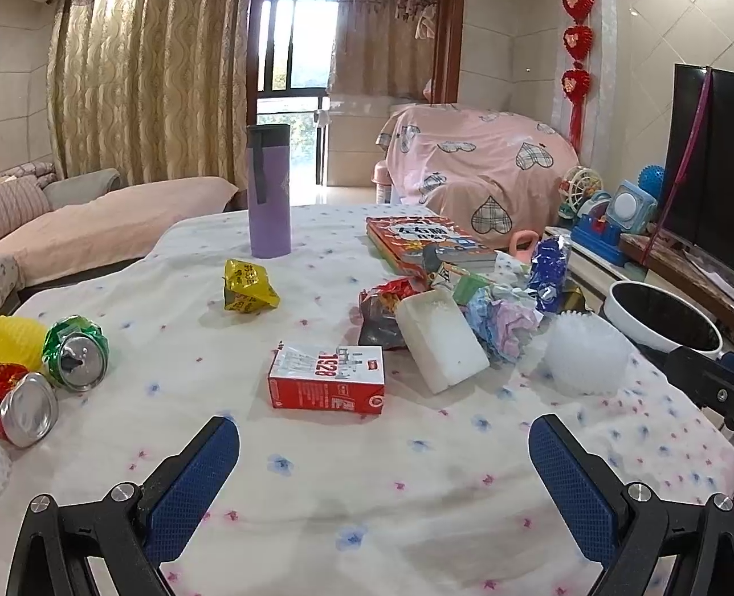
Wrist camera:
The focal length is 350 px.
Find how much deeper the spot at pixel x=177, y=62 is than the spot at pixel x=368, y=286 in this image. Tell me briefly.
I'd say 1.21 m.

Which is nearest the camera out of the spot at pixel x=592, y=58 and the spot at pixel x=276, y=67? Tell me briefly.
Going with the spot at pixel x=592, y=58.

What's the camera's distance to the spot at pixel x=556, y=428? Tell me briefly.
I'd estimate 0.09 m.

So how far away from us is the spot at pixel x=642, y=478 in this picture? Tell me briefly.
Depth: 0.18 m.

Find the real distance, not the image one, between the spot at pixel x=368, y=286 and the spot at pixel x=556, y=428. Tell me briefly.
Somewhere around 0.36 m.

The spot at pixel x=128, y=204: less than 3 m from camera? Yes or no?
Yes

